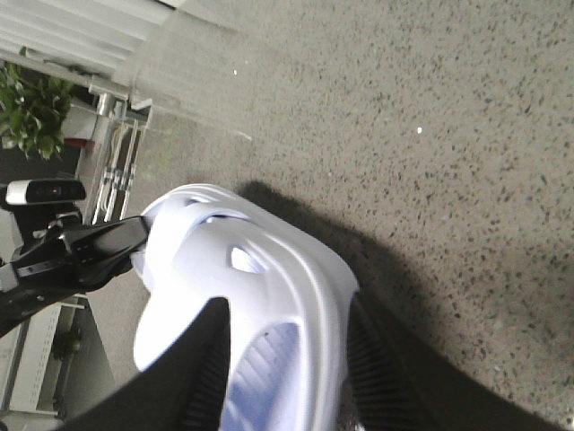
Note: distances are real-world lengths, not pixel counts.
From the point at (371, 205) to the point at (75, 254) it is 24.8 cm.
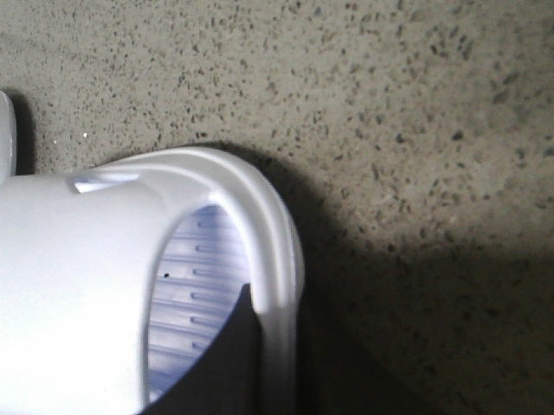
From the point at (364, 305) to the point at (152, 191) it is 7.4 cm.
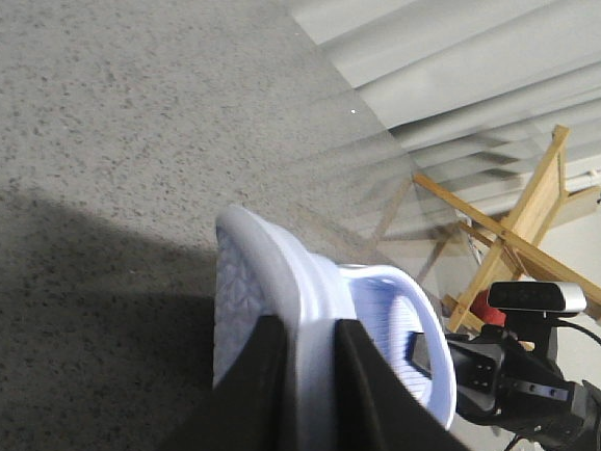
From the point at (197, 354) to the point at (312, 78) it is 37.0 cm.
